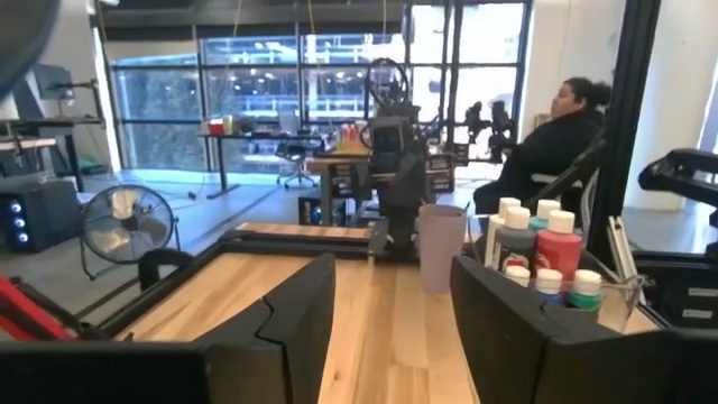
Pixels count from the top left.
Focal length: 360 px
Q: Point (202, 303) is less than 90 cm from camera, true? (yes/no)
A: yes
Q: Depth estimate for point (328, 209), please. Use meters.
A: ~2.120 m
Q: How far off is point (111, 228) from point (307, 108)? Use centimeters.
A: ~279.2 cm
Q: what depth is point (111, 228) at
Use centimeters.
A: ~261.7 cm
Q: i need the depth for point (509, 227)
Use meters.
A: ~0.458 m
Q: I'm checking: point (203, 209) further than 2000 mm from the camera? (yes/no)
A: yes
